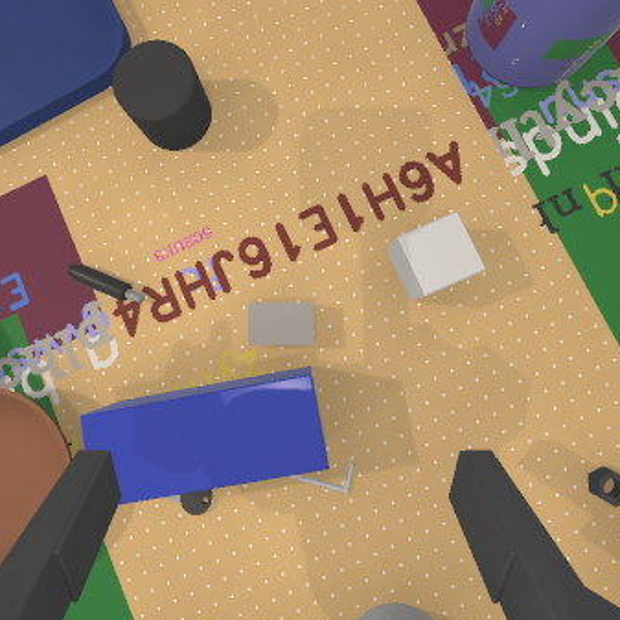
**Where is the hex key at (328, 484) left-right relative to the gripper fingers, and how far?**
1.0in right.

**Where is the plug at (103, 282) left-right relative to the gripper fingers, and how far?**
4.2in left.

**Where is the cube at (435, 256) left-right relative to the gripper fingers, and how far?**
3.0in right.

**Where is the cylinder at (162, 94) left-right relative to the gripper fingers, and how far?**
2.6in left.

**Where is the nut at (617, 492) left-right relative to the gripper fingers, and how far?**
7.0in right.

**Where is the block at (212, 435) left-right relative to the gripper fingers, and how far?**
1.4in left.

